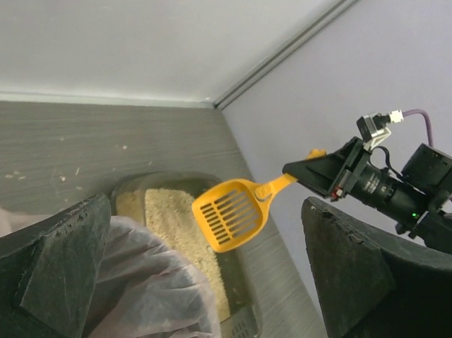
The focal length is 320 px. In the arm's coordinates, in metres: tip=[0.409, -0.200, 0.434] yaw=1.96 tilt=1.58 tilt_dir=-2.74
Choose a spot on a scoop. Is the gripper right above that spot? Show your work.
Scoop: at (230, 208)
Going straight down, the gripper lands: left of the picture
Offset right in the picture ≈ 0.236 m
Offset up in the picture ≈ 0.202 m
Picture right, in the arm's axes = (cos(yaw), sin(yaw)) = (cos(1.96), sin(1.96)) = (-0.379, 0.925)
Picture up, in the arm's axes = (-sin(yaw), cos(yaw)) = (-0.925, -0.379)
Move = offset right × picture right + offset up × picture up = 0.236 × (-0.379, 0.925) + 0.202 × (-0.925, -0.379) = (-0.276, 0.142) m
Target = tip + move = (0.409, -0.200) + (-0.276, 0.142) = (0.133, -0.058) m
Distance to move = √((-0.276)² + 0.142²) = 0.310 m
Lined up (within 0.02 m)? 0.310 ≥ 0.02, so no
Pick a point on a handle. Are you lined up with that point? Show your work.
Handle: at (268, 189)
Going straight down, the gripper lands: left of the picture
Offset right in the picture ≈ 0.261 m
Offset up in the picture ≈ 0.216 m
Picture right, in the arm's axes = (cos(yaw), sin(yaw)) = (cos(1.96), sin(1.96)) = (-0.379, 0.925)
Picture up, in the arm's axes = (-sin(yaw), cos(yaw)) = (-0.925, -0.379)
Move = offset right × picture right + offset up × picture up = 0.261 × (-0.379, 0.925) + 0.216 × (-0.925, -0.379) = (-0.299, 0.160) m
Target = tip + move = (0.409, -0.200) + (-0.299, 0.160) = (0.110, -0.040) m
Distance to move = √((-0.299)² + 0.160²) = 0.339 m
Lined up (within 0.02 m)? 0.339 ≥ 0.02, so no
